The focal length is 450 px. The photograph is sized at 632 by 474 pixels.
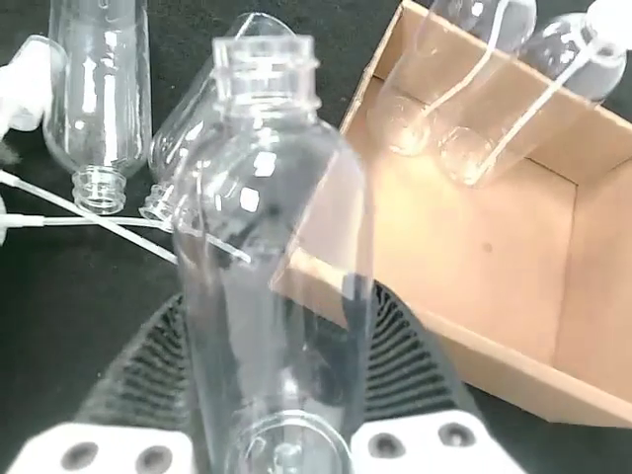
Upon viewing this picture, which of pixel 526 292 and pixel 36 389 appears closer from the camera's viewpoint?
pixel 36 389

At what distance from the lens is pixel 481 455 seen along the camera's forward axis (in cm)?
8.7

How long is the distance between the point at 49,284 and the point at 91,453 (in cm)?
14.3

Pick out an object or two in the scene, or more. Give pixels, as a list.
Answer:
- clear uncapped bottle [268,238]

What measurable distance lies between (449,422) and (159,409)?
0.065 meters

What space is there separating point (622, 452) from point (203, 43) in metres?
0.330

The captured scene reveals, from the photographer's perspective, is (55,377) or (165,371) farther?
(55,377)

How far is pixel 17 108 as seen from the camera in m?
0.204

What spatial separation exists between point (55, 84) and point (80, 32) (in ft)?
0.098

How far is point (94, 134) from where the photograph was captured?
200 mm

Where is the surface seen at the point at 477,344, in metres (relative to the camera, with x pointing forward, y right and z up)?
(0.192, 0.071, -0.048)

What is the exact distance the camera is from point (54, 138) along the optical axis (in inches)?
7.85

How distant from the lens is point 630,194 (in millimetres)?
267

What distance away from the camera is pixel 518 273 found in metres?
0.284

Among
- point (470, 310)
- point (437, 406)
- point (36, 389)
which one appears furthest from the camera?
point (470, 310)

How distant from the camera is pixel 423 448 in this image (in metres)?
0.090

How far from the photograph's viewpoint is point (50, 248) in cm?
21.4

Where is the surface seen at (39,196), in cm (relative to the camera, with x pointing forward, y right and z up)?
(21.9, -13.2, 1.7)
